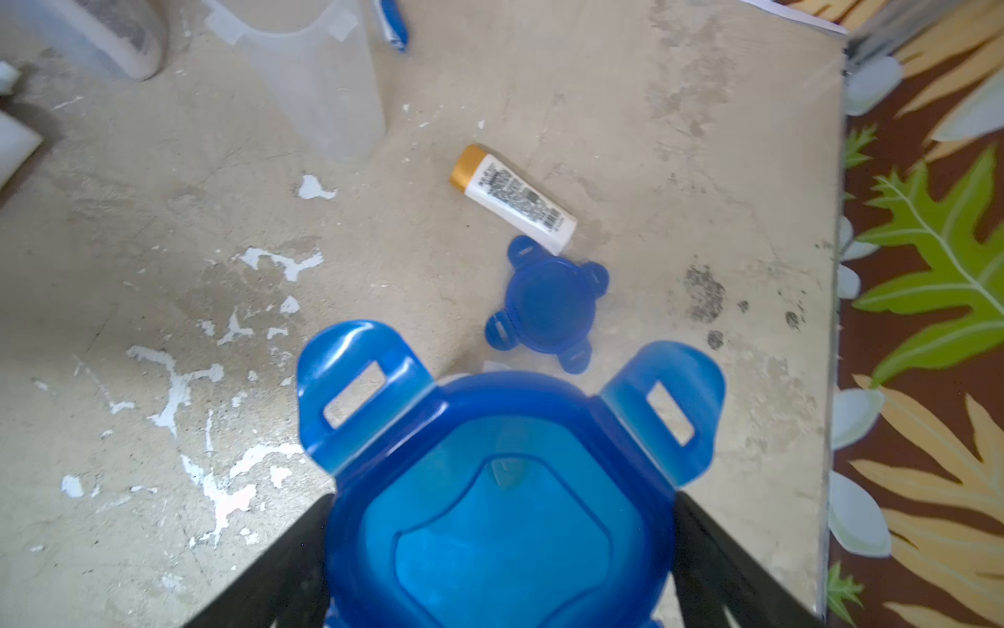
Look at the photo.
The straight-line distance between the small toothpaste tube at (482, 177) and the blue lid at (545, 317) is 12.9 cm.
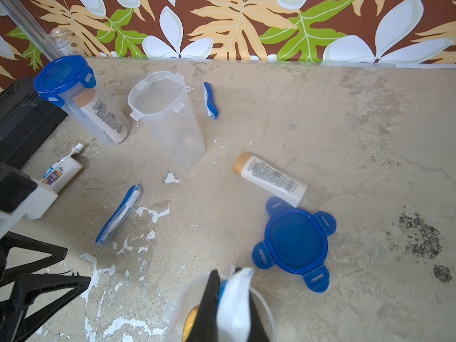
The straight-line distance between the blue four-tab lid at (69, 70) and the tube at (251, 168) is 32.9 cm.
